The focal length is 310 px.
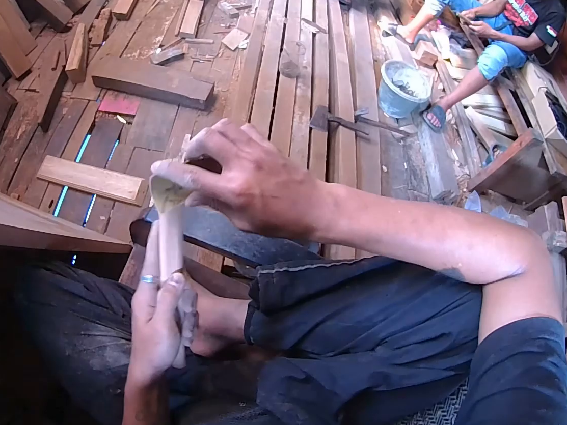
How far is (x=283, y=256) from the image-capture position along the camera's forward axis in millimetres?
444

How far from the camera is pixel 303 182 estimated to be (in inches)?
11.38

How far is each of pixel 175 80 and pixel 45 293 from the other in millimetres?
1052

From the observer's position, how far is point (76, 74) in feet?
3.553

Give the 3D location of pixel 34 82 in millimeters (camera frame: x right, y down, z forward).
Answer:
(-1174, -601, 1045)

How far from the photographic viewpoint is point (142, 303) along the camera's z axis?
302 mm

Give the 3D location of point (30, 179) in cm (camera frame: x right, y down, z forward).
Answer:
(-99.2, -10.6, 93.3)

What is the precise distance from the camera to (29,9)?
1.007 m

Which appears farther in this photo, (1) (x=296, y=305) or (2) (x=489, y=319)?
(1) (x=296, y=305)

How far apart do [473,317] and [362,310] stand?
13.6cm

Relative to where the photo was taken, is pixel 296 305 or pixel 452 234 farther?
pixel 296 305

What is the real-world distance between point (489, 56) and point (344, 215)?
1414mm

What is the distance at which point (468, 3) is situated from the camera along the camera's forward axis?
49.42 inches

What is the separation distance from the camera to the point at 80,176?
0.956 m

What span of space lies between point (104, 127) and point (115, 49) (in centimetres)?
47.9

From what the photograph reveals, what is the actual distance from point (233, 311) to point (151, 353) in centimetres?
19.1

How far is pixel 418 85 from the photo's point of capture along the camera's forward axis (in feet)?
4.681

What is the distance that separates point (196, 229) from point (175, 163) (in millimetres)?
182

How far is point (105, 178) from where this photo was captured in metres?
0.983

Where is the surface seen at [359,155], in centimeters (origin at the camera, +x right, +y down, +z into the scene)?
(31.4, -22.7, 123.8)
